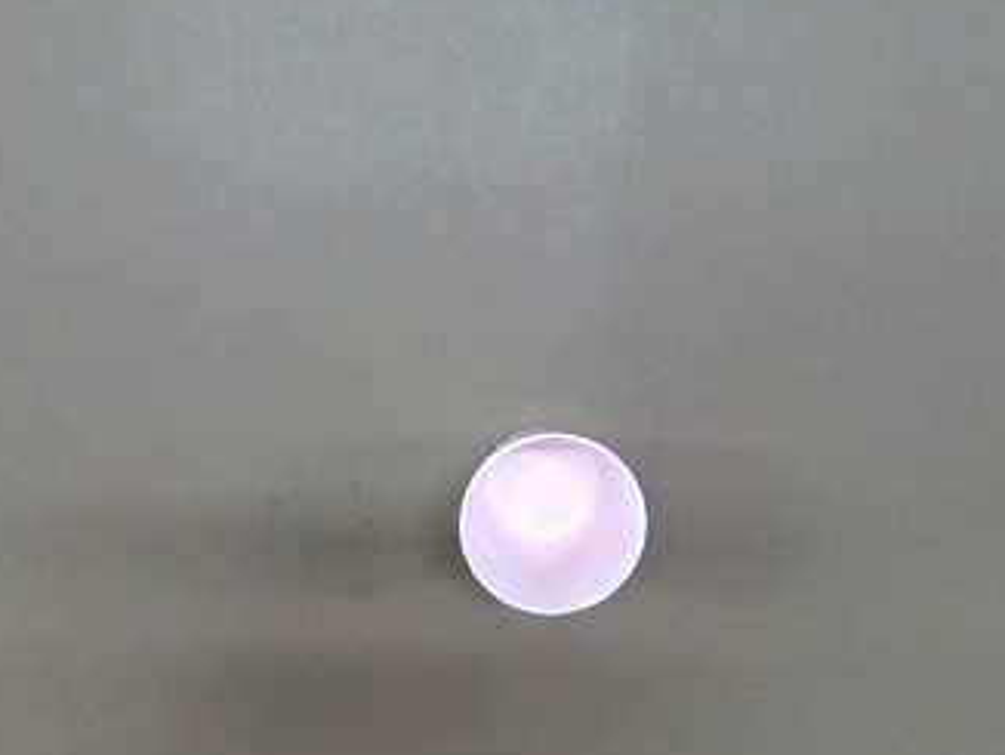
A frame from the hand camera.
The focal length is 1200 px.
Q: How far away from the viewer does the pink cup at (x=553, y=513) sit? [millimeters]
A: Approximately 554 millimeters.
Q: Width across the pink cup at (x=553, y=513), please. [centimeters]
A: Approximately 8.1 centimeters.
